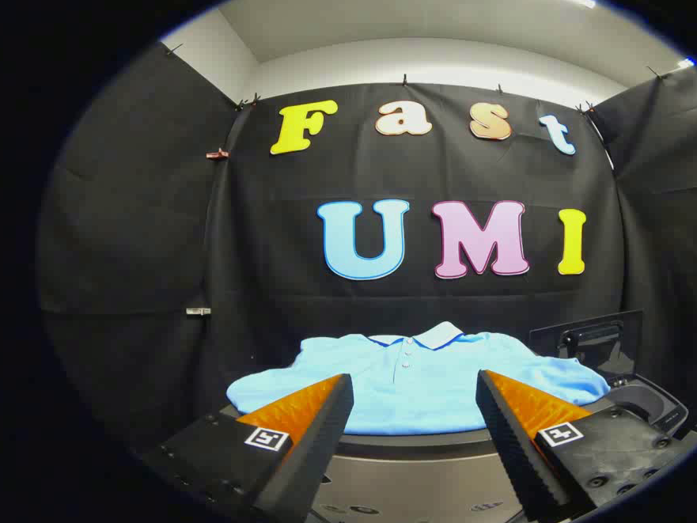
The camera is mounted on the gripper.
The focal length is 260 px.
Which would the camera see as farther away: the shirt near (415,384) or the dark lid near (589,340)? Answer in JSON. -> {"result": "dark lid"}
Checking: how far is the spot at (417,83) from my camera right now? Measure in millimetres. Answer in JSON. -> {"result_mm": 1043}
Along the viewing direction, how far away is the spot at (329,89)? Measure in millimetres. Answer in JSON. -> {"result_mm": 1151}
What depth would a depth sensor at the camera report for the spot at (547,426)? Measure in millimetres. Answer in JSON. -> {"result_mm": 60}
